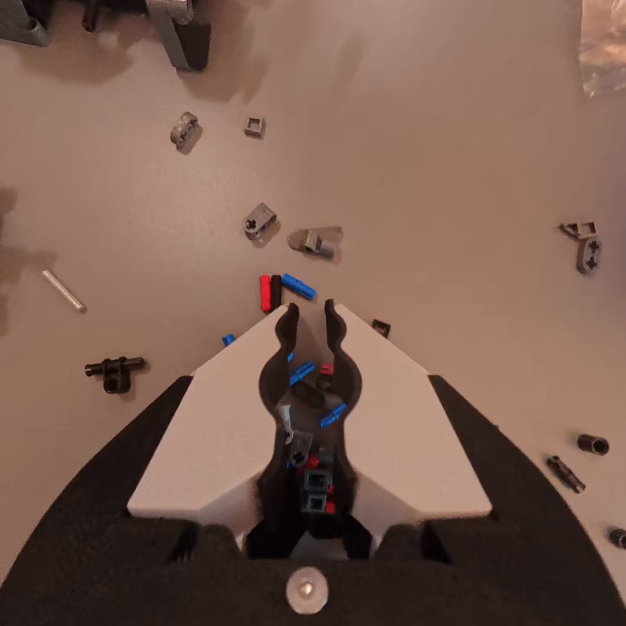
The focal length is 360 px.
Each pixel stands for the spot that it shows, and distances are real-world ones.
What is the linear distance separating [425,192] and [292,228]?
2.46 inches

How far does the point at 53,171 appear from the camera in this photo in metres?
0.17

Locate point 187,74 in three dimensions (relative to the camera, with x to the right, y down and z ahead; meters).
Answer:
(-0.059, -0.110, 0.179)

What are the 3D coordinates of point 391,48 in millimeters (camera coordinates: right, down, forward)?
(37, -123, 181)

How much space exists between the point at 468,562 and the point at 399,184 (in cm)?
15.2

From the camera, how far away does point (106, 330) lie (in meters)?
0.16

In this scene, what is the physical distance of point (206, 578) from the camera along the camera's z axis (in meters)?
0.05

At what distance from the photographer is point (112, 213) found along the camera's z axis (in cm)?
16.8

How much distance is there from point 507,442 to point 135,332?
148 mm

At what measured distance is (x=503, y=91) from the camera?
0.18m

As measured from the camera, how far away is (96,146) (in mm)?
174

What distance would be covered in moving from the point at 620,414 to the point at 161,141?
0.777 feet

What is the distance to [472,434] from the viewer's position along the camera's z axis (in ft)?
0.25

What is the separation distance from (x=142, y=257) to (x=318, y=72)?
0.12 meters

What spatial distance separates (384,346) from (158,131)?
5.85 inches

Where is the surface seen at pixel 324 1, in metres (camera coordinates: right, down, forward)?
(0.005, -0.147, 0.185)

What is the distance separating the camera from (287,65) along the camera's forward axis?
18.0 centimetres

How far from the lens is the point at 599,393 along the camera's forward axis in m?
0.15
